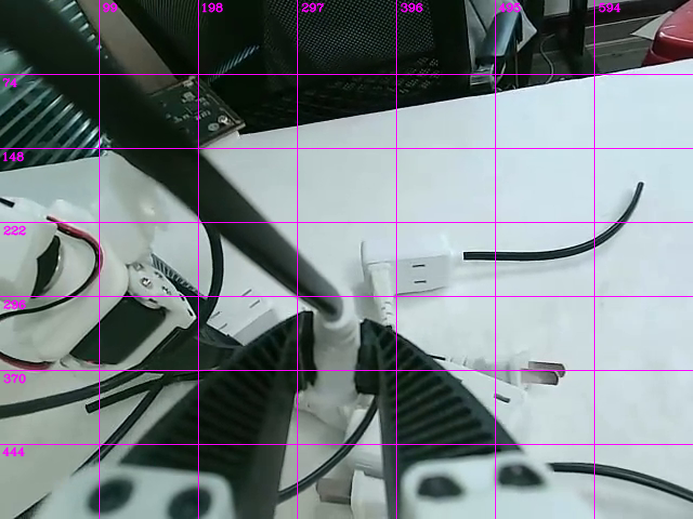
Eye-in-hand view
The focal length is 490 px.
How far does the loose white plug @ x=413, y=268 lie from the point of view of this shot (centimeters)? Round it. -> Around 27 centimetres.
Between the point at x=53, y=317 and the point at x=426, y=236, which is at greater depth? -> The point at x=426, y=236 is further.
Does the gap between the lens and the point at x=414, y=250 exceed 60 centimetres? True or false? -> False.
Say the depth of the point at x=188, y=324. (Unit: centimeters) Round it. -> It's about 24 centimetres away.
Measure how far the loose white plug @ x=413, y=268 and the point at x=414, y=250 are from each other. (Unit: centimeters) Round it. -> Somewhere around 1 centimetre.
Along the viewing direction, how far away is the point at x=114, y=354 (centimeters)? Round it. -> About 22 centimetres.
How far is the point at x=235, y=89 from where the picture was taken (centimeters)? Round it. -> Estimated at 65 centimetres.
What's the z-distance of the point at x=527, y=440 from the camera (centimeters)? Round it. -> That's 21 centimetres.
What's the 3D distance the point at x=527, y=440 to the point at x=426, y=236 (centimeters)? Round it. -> About 11 centimetres.
